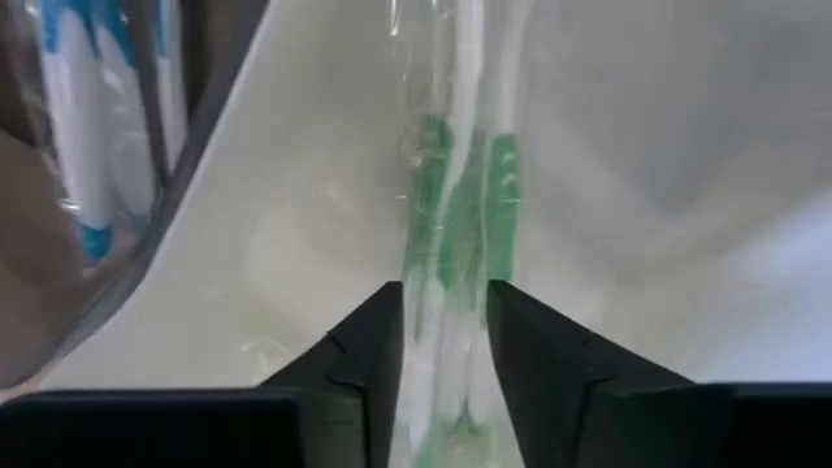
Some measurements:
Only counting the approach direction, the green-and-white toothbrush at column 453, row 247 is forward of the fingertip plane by 4 cm.
